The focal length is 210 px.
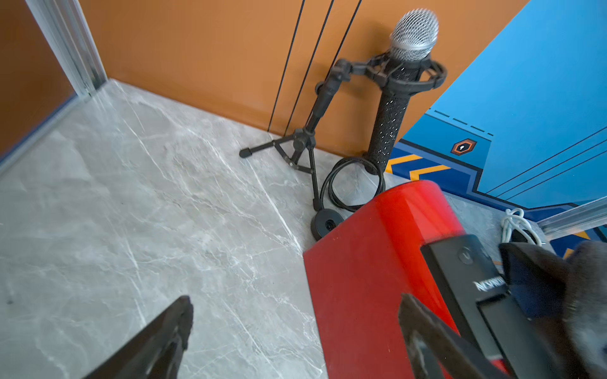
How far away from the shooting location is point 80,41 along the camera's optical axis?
0.346 m

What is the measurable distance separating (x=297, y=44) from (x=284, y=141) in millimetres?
146

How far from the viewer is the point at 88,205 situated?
275mm

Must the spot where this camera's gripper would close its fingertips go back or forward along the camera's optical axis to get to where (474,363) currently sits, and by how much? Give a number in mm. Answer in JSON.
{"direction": "back", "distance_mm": 36}

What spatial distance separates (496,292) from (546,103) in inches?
17.00

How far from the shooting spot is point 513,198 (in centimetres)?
56.7

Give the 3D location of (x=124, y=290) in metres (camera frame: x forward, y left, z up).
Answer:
(0.244, 0.199, -0.112)

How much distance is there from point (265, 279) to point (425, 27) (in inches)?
13.86

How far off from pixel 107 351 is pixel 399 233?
1.015 ft

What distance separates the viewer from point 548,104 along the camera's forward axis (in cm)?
37.9

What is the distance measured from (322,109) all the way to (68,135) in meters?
0.380

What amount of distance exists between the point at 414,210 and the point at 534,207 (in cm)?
68.2

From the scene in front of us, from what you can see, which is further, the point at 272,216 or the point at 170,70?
the point at 170,70

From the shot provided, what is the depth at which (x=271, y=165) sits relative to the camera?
0.409 m

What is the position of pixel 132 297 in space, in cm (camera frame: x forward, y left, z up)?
(24.4, 18.9, -11.9)

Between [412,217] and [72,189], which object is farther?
[72,189]

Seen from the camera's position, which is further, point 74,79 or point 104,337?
point 74,79

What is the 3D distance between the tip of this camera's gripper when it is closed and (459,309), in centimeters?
12.9

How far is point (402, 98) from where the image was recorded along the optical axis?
0.965 ft

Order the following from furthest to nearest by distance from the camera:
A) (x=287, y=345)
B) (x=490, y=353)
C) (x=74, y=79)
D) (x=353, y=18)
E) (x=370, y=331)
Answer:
(x=74, y=79)
(x=353, y=18)
(x=287, y=345)
(x=370, y=331)
(x=490, y=353)

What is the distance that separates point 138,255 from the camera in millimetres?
266

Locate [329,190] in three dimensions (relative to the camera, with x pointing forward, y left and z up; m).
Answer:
(0.405, -0.061, -0.007)

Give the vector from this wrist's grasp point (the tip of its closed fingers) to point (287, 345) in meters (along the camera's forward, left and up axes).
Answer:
(0.175, 0.012, -0.139)

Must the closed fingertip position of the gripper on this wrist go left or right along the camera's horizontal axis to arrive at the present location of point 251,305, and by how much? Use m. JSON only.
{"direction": "left", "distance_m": 0.060}

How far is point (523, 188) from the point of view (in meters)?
0.535

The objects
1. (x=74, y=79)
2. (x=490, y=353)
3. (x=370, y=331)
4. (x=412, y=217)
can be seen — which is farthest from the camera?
(x=74, y=79)

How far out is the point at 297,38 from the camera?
333mm
